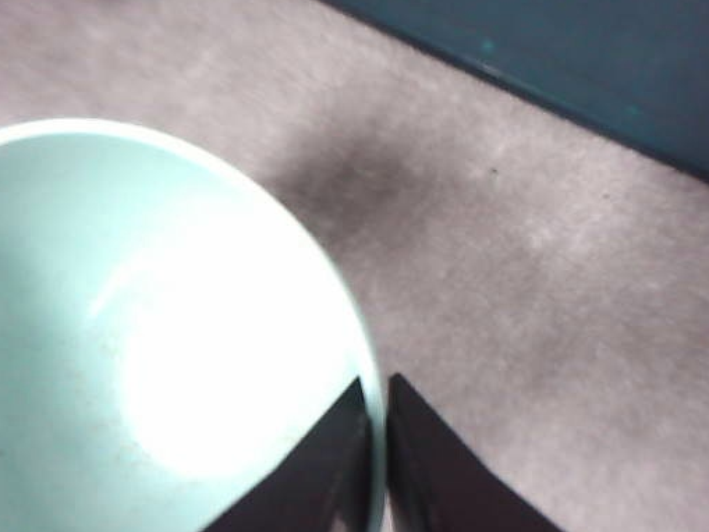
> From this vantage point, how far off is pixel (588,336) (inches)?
The depth is 7.3 inches.
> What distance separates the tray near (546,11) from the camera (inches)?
Roughly 7.7 inches.
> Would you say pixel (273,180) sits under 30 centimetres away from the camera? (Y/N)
Y
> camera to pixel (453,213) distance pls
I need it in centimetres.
Approximately 19.9 centimetres.
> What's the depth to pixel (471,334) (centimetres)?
About 19.3 centimetres from the camera.
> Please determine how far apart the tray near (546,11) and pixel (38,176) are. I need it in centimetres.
About 15.4 centimetres.
